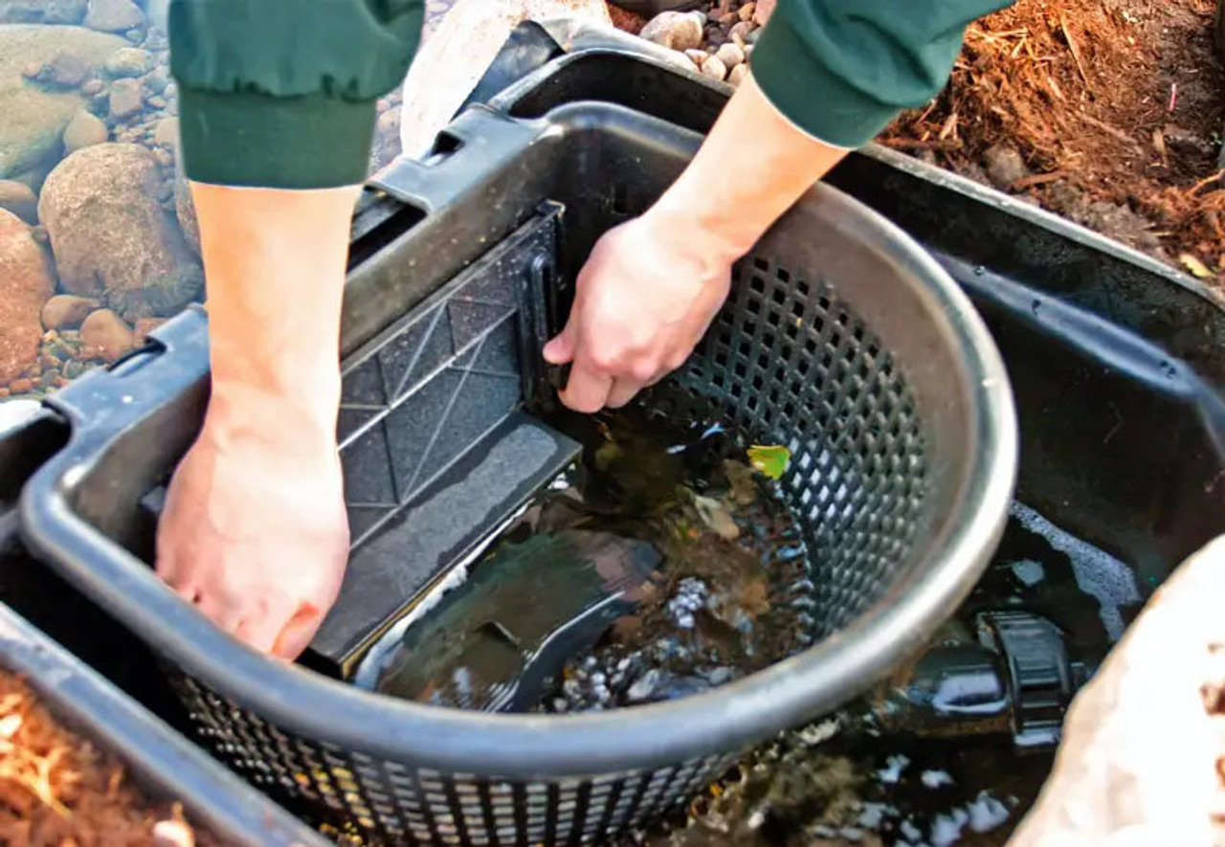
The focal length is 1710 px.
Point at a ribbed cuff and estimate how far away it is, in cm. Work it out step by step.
Position in the image: (275, 139)
Edges: (182, 134), (367, 144)
Span in pixels = √((367 - 182)² + (144 - 134)²) = 185 px
Real span ≈ 9.5 cm
Distance = focal length · real span / span in pixels = 1710 · 9.5 / 185 = 87.8 cm
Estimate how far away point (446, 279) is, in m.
1.143
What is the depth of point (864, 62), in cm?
99.6
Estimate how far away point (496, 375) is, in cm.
122.5
